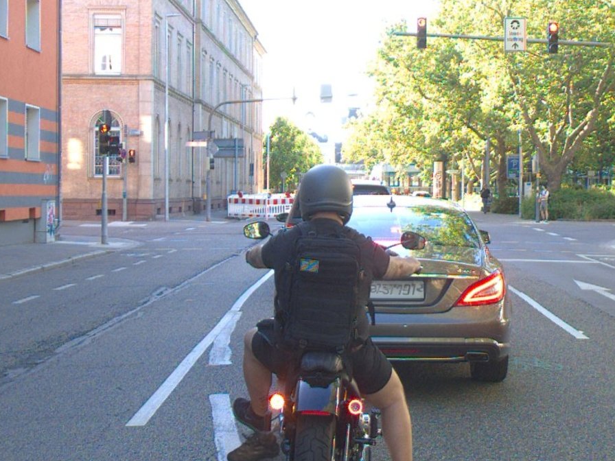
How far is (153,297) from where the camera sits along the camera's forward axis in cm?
1622

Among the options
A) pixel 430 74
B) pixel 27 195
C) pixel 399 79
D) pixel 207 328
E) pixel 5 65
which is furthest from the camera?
pixel 399 79

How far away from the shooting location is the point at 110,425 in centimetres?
744

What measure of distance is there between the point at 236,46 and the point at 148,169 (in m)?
32.8

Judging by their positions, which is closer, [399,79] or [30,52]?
[30,52]

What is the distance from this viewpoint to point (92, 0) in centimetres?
4852

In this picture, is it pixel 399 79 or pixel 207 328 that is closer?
pixel 207 328

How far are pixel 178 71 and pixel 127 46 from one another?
22.8ft

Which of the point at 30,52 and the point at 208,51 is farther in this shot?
the point at 208,51

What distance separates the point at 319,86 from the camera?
51593mm

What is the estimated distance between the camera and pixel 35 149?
98.2ft

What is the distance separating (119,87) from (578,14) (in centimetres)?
2055

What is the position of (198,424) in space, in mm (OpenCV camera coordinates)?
(-708, 1210, 7396)

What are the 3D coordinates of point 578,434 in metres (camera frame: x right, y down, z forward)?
(1.71, 1.23, 6.95)

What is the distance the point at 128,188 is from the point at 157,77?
5493mm

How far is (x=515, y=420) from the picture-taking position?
7.42 m

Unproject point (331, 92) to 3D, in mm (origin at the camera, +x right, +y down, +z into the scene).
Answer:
(1143, -6150, 51757)

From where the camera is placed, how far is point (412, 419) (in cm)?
530

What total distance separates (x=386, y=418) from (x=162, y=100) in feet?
155

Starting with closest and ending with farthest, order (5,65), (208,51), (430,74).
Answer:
1. (5,65)
2. (208,51)
3. (430,74)

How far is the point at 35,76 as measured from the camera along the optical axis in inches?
1153

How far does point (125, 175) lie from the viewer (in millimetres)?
48668

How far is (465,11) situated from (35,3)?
2694cm
